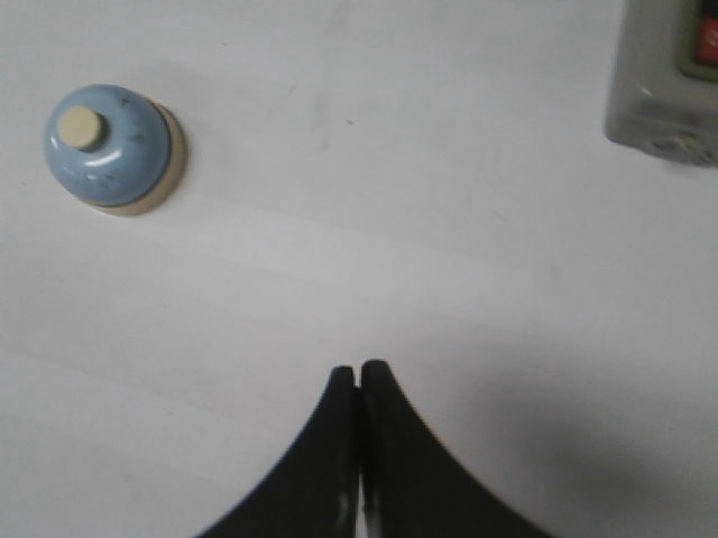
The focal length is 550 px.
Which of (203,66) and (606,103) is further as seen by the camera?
(203,66)

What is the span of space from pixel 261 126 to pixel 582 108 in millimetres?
167

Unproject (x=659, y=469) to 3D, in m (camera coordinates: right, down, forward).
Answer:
(0.141, 0.099, 0.258)

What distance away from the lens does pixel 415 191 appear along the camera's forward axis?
286 mm

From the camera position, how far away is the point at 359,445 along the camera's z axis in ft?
0.287

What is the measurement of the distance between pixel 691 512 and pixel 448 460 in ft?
0.796

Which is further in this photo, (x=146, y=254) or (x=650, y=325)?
(x=146, y=254)

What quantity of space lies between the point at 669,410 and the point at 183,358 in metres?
0.236

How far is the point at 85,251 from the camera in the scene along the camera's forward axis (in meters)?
0.292

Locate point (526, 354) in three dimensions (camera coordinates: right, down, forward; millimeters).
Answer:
(83, 48, 270)

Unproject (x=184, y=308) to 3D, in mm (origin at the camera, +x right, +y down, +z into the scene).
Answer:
(-88, 27, 284)

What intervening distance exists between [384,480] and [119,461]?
0.792 feet

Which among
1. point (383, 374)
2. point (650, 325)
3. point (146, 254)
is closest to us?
point (383, 374)

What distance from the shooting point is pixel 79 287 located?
28.9 centimetres

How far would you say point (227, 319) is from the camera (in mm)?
282

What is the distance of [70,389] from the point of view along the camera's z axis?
0.923 feet

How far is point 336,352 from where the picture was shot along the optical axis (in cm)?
27.6

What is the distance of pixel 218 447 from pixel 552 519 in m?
0.162

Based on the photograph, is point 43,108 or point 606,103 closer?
point 606,103

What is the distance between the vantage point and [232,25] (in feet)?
1.005

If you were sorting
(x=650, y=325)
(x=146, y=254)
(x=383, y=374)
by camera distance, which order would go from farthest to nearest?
1. (x=146, y=254)
2. (x=650, y=325)
3. (x=383, y=374)

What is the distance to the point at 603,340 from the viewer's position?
26.8cm

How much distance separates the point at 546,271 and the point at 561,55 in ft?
0.376
